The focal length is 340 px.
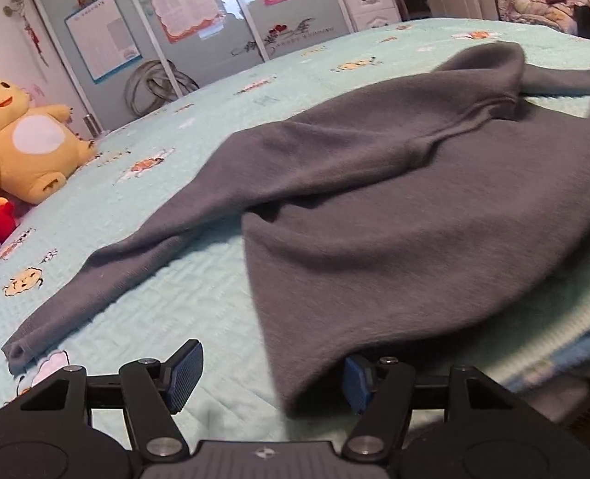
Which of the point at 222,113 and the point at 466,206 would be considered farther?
the point at 222,113

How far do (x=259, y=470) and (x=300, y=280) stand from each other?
0.510ft

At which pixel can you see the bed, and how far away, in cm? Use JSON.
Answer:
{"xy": [187, 291], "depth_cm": 26.1}

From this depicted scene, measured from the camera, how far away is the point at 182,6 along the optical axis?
1.873 metres

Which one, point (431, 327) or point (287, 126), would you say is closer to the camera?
point (431, 327)

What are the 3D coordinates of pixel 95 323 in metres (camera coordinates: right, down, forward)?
(-0.180, 0.074, 0.266)

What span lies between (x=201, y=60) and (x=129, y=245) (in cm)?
224.9

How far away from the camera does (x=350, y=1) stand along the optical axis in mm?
2009

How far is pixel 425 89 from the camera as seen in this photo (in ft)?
1.100

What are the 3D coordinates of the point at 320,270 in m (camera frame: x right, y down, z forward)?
(0.015, 0.019, 0.205)

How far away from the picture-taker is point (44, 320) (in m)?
0.277

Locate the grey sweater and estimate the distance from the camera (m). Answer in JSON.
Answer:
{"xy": [408, 209], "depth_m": 0.248}

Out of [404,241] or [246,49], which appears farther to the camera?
[246,49]

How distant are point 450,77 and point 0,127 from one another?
1.292m

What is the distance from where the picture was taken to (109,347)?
0.233 metres

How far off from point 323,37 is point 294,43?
0.716ft

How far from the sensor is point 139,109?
219.1cm

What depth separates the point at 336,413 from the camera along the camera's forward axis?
141mm

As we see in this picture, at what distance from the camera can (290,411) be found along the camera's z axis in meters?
0.146
